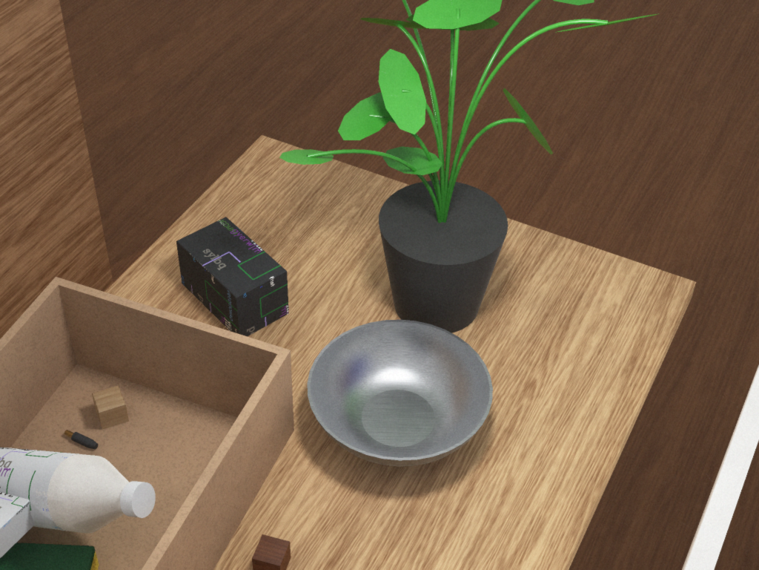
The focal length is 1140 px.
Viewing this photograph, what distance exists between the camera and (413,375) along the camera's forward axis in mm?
1212

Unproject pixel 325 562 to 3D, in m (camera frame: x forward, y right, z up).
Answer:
(1.056, -0.050, -0.257)

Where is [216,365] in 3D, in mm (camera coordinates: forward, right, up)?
(1129, -162, -80)

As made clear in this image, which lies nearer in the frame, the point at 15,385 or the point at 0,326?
the point at 15,385

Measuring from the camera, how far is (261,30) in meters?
3.484

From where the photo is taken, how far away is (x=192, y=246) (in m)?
1.266

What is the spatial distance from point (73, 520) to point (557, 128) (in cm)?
238.8

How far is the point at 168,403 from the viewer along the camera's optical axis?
1185 millimetres

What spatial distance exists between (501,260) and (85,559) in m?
0.599

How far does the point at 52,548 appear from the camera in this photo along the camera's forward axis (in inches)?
40.27

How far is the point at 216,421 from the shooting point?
1.170m

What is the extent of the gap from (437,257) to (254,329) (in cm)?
22.9

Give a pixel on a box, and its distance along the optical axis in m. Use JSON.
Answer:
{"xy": [233, 277], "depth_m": 1.232}

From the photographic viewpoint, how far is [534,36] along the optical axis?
1.039 m

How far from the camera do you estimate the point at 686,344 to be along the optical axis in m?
2.572

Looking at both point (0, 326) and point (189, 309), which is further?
point (0, 326)

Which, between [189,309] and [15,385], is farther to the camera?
[189,309]

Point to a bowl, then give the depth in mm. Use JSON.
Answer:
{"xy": [399, 392], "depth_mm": 1202}

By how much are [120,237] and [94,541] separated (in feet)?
5.902
